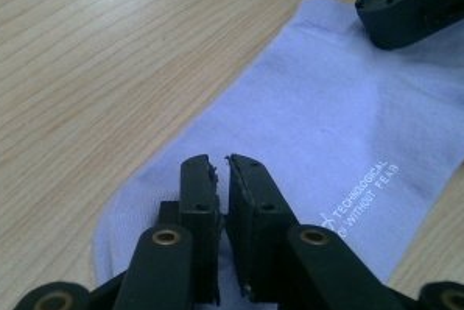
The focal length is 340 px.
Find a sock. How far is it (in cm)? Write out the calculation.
Position in the image: (362, 120)
Opposite edges: (226, 91), (398, 260)
Apparent span = sqrt((398 - 226)^2 + (260 - 91)^2) = 241 px
Physical span: about 8.1 cm
Distance = focal length * physical span / apparent span = 340 * 8.1 / 241 = 11.4 cm
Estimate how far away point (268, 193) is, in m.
0.08
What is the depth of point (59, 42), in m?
0.15
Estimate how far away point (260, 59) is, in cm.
14.0
